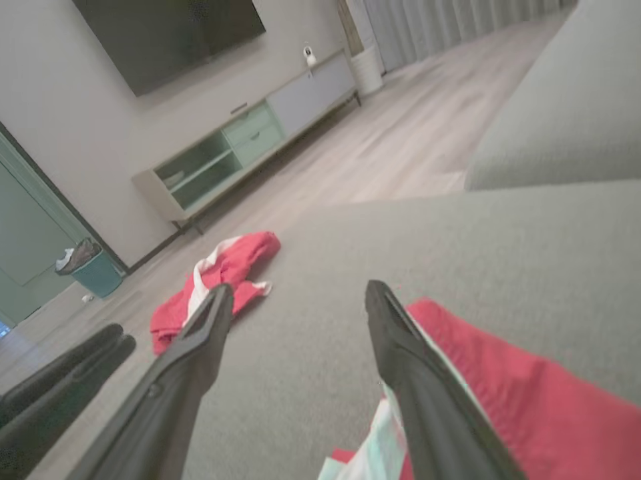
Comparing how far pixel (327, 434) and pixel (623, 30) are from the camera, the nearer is pixel (327, 434).
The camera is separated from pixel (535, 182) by forty-seven centimetres.
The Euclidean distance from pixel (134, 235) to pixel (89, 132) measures sixty-nine centimetres.
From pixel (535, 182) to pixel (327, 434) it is forty-four centimetres.
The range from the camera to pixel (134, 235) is two hundred sixteen centimetres.
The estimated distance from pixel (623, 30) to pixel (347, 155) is one hundred fifty centimetres.
